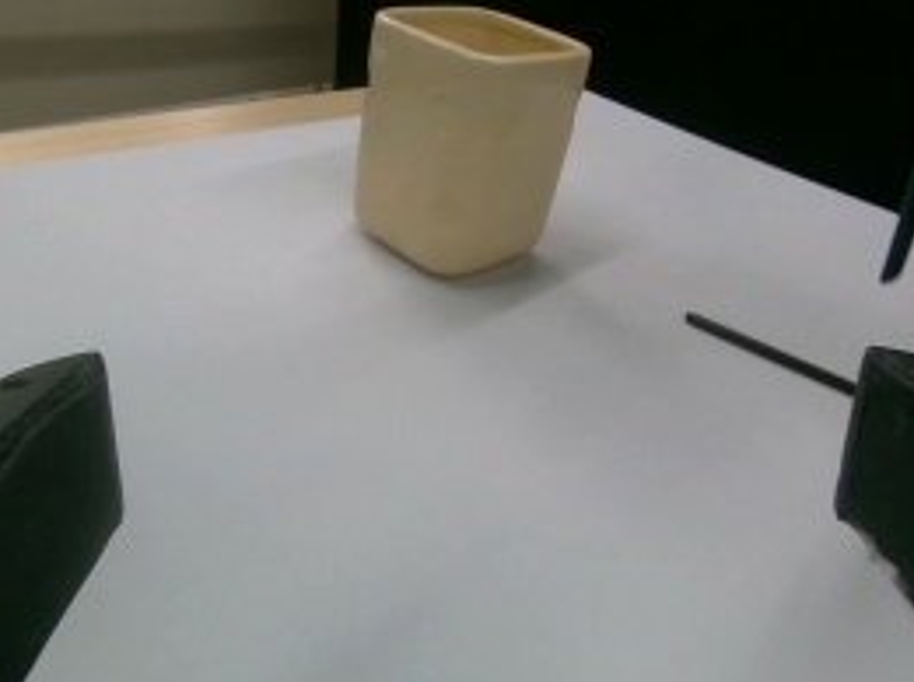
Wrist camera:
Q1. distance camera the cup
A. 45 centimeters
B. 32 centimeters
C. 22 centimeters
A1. B

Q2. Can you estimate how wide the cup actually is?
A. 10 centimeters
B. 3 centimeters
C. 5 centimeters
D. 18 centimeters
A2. A

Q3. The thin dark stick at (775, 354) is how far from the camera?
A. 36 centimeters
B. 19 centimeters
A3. A

